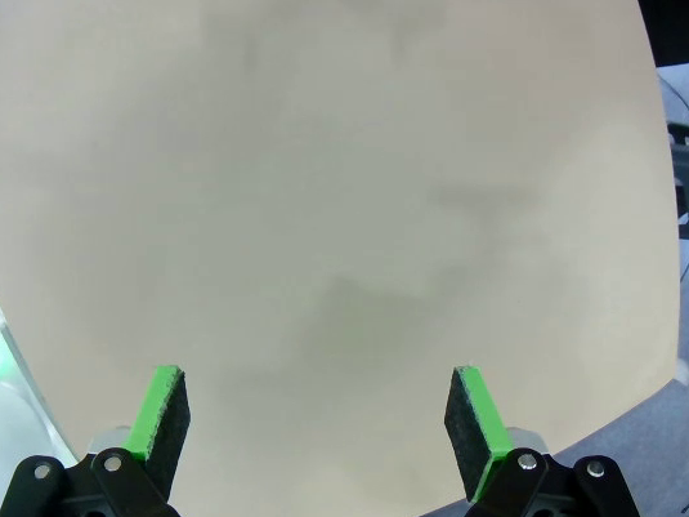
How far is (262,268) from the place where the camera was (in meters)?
0.31

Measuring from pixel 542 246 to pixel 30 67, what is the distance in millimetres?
407

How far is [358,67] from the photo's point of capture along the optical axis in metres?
0.29

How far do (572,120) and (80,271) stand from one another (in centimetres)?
39.0

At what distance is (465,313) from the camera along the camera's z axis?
1.148ft

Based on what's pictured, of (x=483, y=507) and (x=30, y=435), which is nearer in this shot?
(x=483, y=507)

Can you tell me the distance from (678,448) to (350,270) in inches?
91.47

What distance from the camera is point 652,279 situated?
0.39m

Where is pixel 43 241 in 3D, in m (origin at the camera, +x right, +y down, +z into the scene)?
(-0.210, -0.012, 0.277)

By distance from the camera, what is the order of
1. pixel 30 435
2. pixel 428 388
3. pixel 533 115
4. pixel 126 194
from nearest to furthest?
1. pixel 126 194
2. pixel 533 115
3. pixel 428 388
4. pixel 30 435

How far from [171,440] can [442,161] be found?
10.48 inches

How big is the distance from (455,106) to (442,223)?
85 millimetres

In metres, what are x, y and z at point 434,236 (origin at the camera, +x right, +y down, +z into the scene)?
(0.065, -0.016, 0.331)

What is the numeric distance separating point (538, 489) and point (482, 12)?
1.063ft

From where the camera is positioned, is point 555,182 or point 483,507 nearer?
point 483,507

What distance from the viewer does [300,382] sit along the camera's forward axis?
0.34 metres

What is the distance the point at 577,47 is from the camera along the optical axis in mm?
322

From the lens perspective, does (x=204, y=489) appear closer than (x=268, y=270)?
No

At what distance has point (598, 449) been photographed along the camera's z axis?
1568 millimetres

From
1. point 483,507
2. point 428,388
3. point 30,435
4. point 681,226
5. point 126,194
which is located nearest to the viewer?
point 483,507

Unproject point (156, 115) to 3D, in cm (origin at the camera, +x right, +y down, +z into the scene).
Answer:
(-12.2, -9.4, 27.6)

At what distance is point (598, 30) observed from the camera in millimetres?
323

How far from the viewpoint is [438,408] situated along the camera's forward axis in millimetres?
364
